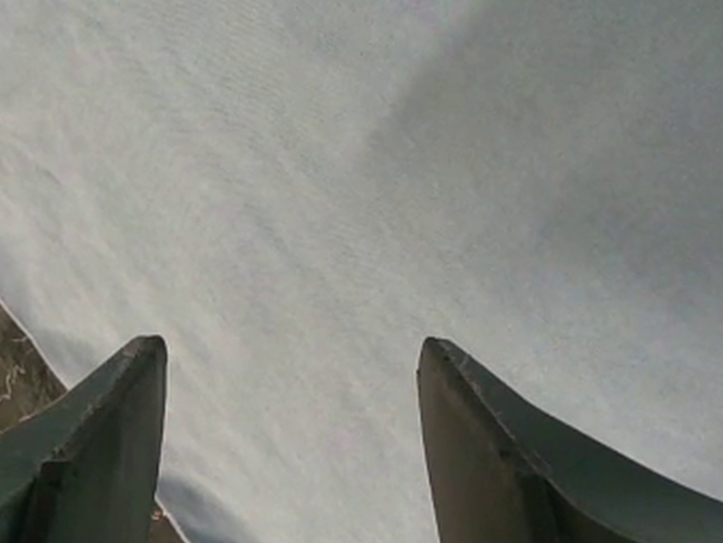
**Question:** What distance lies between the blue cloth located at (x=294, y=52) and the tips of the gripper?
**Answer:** Approx. 7.5 cm.

